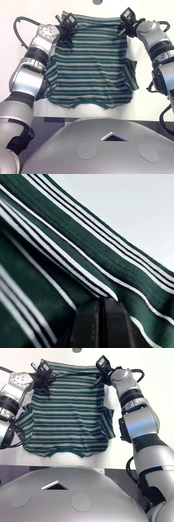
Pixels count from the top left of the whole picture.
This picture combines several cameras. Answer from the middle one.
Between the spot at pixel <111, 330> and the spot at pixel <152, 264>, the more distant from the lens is the spot at pixel <152, 264>.
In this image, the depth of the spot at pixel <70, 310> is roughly 92 mm.
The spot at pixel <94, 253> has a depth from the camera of 105 mm.
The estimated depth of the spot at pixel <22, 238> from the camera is 102 mm.
